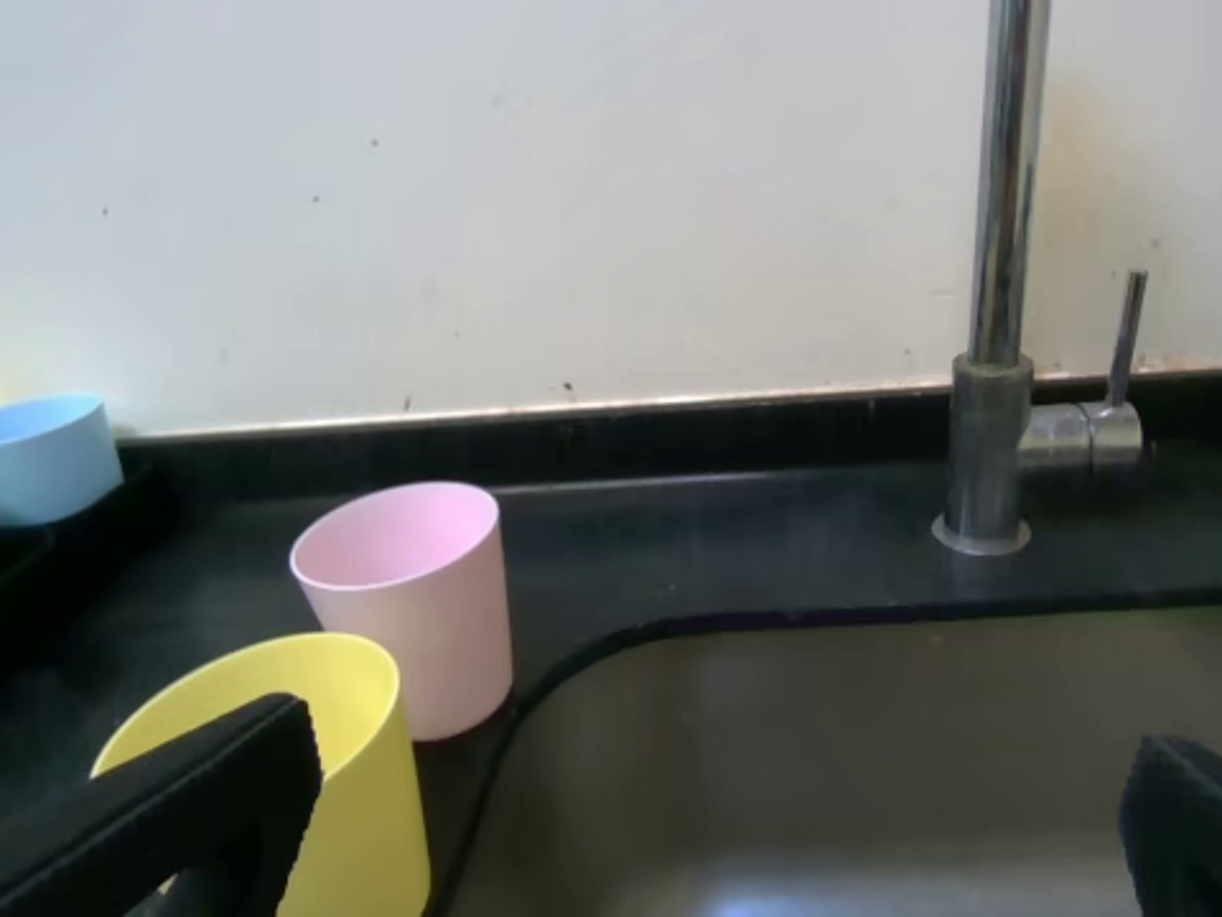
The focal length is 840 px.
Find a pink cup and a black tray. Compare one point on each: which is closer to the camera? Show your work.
Pink cup: pixel (408, 607), depth ≈ 29.3 cm
Black tray: pixel (57, 559), depth ≈ 42.5 cm
Compare the depths: 29.3 < 42.5
Closer to the camera: pink cup
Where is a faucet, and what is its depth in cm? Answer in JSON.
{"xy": [1014, 436], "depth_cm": 38.5}
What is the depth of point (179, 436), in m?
0.503
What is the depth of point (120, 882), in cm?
6.6
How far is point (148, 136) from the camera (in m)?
0.439
